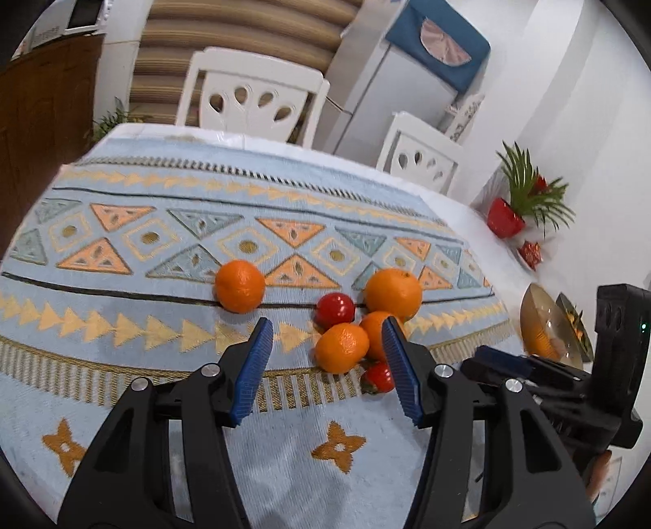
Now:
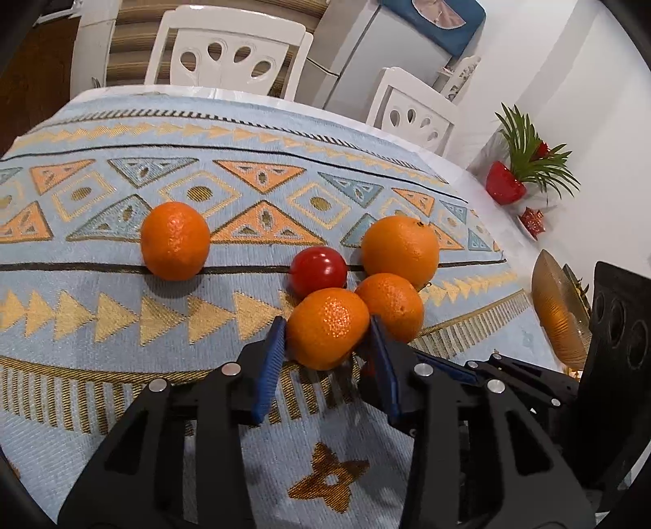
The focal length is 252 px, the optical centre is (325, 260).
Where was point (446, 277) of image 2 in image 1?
[434, 311]
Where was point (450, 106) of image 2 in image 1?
[454, 146]
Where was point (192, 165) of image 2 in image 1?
[239, 221]
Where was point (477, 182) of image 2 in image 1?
[479, 218]
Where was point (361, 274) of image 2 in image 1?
[365, 310]
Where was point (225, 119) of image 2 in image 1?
[258, 176]
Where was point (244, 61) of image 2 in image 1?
[267, 106]
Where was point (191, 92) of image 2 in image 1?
[221, 139]
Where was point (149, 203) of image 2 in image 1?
[210, 252]
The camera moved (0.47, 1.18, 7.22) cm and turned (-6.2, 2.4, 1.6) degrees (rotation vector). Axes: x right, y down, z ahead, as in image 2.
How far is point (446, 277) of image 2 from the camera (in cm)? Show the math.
Match in image 1: (434, 311)
Lens distortion: too large to triangulate
Depth by eye ≈ 23.3 cm
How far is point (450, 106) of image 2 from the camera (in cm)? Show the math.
Match in image 1: (454, 146)
Lens distortion: too large to triangulate
Depth by eye ≈ 62.6 cm
